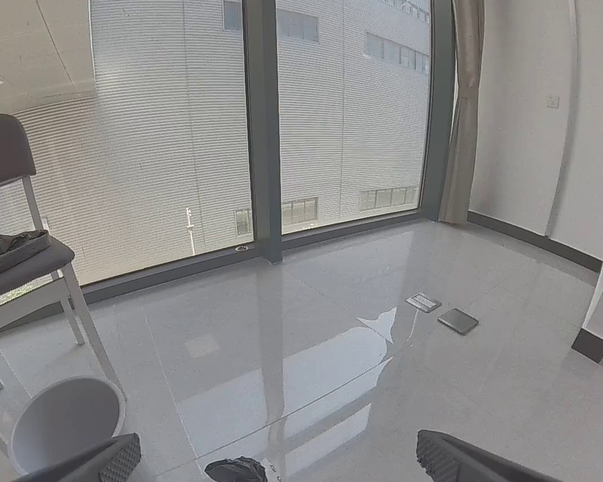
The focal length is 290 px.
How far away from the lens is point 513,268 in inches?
59.82

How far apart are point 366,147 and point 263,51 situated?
942 mm

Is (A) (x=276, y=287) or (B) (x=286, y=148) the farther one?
(B) (x=286, y=148)

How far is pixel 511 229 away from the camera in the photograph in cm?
206.3

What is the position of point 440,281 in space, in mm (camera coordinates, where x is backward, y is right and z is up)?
(-1331, 669, -177)

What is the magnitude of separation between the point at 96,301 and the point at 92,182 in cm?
51.7

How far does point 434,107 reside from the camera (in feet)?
6.954

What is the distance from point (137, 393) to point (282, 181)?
1.230m

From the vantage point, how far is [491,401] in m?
0.660

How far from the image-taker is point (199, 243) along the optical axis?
140.8 cm

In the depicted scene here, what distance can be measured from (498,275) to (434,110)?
1.371 metres

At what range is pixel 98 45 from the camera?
90.0cm

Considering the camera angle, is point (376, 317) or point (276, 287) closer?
point (376, 317)

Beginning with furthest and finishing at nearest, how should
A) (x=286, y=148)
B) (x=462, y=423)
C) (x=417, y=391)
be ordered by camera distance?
(x=286, y=148) > (x=417, y=391) > (x=462, y=423)

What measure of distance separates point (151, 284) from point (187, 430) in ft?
2.659

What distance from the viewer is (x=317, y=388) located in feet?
2.380

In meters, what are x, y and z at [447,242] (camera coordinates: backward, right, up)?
(-1.853, 0.968, 0.015)

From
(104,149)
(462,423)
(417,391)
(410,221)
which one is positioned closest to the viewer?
(462,423)

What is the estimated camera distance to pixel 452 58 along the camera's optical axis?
189.6 cm

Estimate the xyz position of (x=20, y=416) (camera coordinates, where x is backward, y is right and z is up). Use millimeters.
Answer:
(-310, -495, -288)

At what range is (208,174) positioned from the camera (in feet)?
4.406

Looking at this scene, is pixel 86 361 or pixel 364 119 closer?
pixel 86 361

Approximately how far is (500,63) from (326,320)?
2.321m
